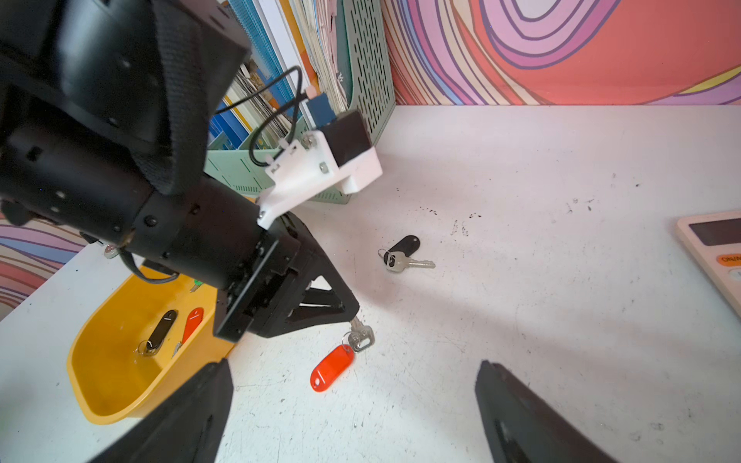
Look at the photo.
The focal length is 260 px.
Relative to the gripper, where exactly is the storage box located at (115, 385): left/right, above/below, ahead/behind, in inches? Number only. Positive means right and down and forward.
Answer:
[-10.4, 7.0, 4.6]
